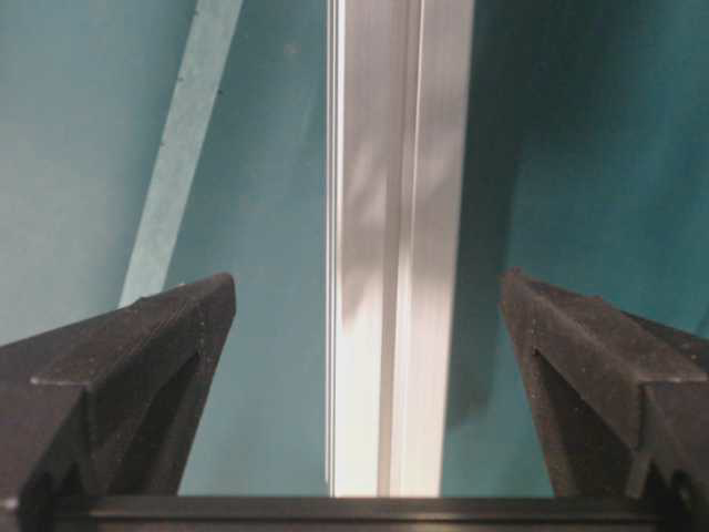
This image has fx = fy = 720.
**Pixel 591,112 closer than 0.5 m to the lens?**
yes

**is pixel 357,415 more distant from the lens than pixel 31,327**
no

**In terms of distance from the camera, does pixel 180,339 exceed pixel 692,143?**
no

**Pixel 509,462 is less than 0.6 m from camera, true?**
yes

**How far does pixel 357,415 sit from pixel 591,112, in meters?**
roughly 0.119 m

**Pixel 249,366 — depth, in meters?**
roughly 0.243 m

